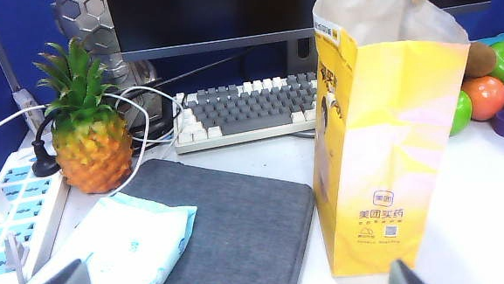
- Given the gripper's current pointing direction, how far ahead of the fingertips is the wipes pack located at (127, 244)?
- 23.9 cm.
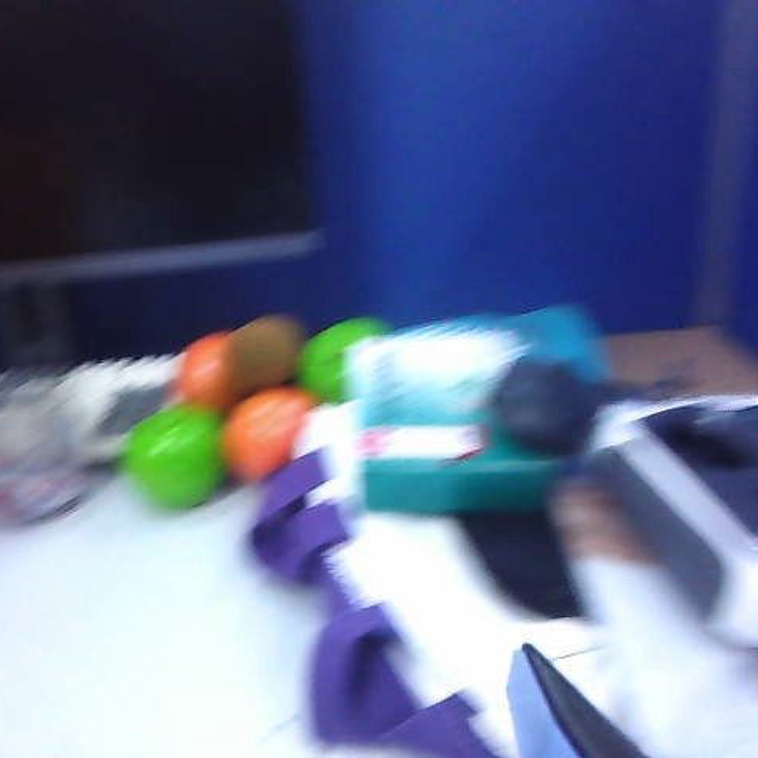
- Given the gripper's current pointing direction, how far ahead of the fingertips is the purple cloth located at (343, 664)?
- 14.6 cm.
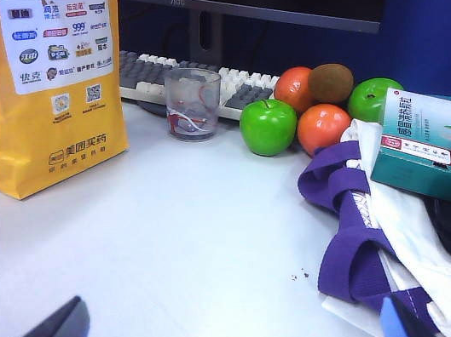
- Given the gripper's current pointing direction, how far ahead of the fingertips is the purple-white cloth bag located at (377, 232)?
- 18.1 cm.
